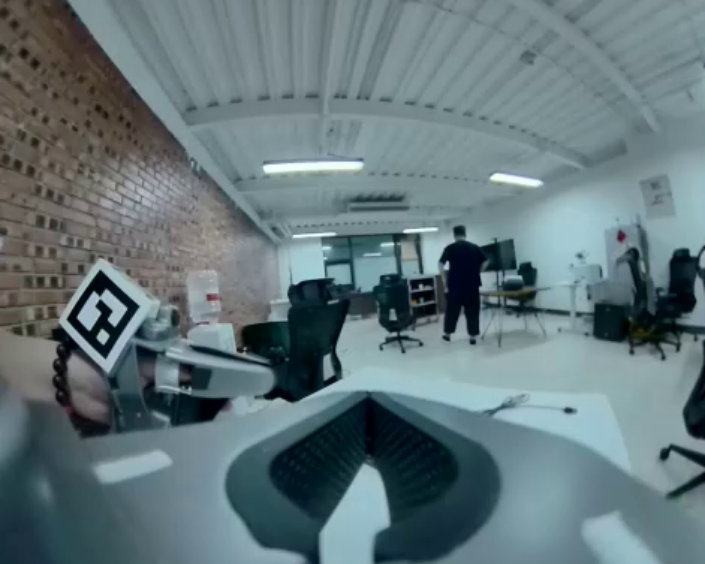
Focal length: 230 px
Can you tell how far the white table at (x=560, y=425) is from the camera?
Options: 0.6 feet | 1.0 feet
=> 1.0 feet
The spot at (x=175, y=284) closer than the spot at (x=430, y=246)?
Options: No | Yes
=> Yes
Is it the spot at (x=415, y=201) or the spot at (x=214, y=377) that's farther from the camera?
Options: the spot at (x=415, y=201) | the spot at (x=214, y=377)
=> the spot at (x=415, y=201)
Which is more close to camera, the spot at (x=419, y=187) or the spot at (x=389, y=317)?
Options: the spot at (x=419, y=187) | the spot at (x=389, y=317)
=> the spot at (x=389, y=317)
